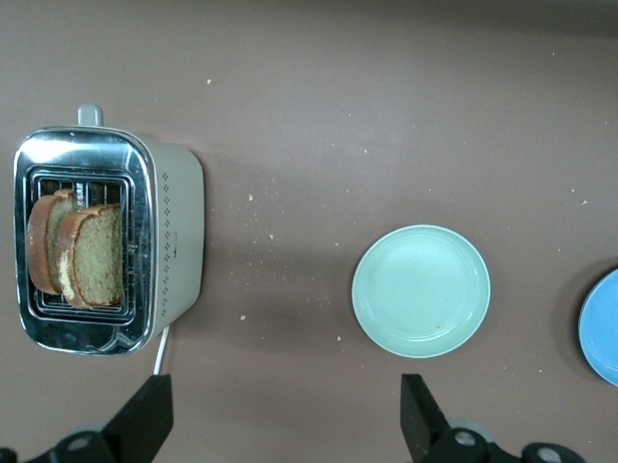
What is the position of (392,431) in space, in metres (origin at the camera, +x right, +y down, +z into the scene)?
(0.134, 0.319, 0.608)

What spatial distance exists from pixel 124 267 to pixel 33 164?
0.466ft

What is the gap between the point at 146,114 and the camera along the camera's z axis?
57.4cm

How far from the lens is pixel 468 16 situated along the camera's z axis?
0.533 metres

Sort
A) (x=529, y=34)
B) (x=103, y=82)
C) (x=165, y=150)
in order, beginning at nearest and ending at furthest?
(x=165, y=150) < (x=529, y=34) < (x=103, y=82)

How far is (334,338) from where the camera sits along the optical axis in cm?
59.6

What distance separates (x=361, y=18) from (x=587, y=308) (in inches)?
20.83

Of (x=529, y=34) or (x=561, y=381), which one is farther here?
(x=561, y=381)

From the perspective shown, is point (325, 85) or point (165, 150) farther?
point (325, 85)

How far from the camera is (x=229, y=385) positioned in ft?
2.018

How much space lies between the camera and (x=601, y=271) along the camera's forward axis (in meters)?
0.560

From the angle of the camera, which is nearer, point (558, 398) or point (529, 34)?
point (529, 34)

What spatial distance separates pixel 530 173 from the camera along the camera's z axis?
1.806 ft

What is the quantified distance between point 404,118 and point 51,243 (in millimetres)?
460

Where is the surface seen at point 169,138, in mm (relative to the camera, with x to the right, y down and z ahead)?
(-207, -138, 576)

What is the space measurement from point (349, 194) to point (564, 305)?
362mm

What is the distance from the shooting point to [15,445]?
0.650m

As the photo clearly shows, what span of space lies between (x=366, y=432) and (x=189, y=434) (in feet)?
0.953

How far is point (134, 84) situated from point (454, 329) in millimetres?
600

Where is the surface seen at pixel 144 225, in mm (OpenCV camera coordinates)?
(-173, -7, 406)

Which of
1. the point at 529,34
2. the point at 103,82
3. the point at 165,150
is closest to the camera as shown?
the point at 165,150

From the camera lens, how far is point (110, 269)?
16.18 inches

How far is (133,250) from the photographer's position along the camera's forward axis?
16.11 inches
